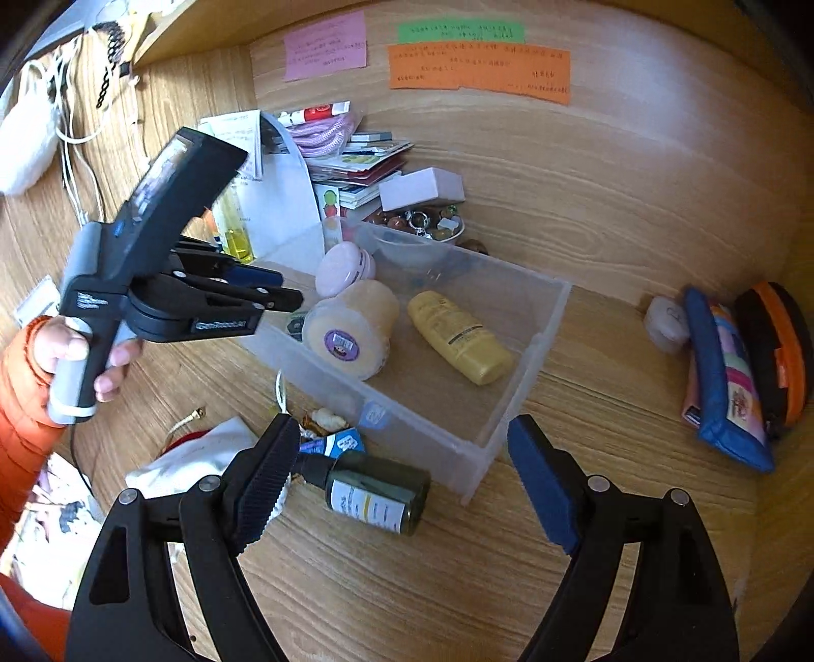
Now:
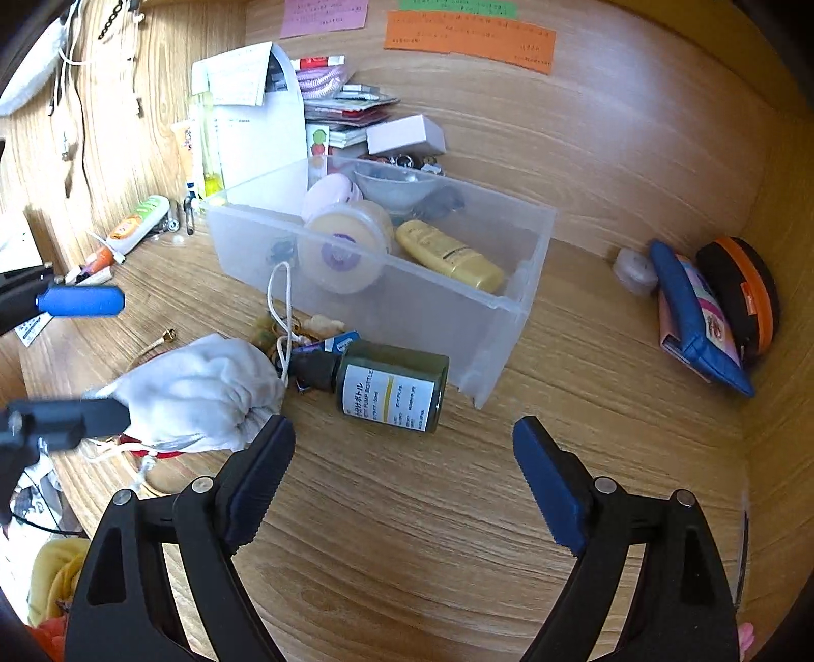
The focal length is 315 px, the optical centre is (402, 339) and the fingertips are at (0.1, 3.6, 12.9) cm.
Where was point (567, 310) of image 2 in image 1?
[582, 384]
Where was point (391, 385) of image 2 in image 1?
[369, 502]
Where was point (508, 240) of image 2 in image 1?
[523, 311]
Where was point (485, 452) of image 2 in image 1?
[462, 548]
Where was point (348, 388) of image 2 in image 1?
[334, 498]
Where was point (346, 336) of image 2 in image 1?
[346, 433]
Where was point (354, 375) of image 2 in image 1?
[339, 490]
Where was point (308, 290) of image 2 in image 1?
[318, 374]
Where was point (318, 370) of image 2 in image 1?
[313, 476]
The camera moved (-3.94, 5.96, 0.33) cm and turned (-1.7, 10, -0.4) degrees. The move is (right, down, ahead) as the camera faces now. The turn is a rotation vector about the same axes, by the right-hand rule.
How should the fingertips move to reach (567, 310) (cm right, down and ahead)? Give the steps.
In image 1: (582, 384)
Lens distortion: too large to triangulate
Estimated depth ≈ 26.1 cm
Right of the camera ≈ 15.2 cm
Down from the camera ≈ -2.6 cm
Offset = (right, down, depth) - fingertips = (15.2, -2.6, 26.1) - (0.1, 3.6, 12.9) = (15.1, -6.2, 13.2) cm
Between the fingers? no
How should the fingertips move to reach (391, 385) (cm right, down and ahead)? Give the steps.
In image 1: (369, 502)
Lens distortion: too large to triangulate
Estimated depth ≈ 14.3 cm
Right of the camera = (x - centre x) · depth / focal length = (391 - 402) · 14.3 / 315 = -0.5 cm
Down from the camera = (y - centre y) · depth / focal length = (385 - 339) · 14.3 / 315 = 2.1 cm
Offset = (right, down, depth) - fingertips = (-0.5, 2.1, 14.3) - (0.1, 3.6, 12.9) = (-0.6, -1.5, 1.4) cm
Between the fingers? no
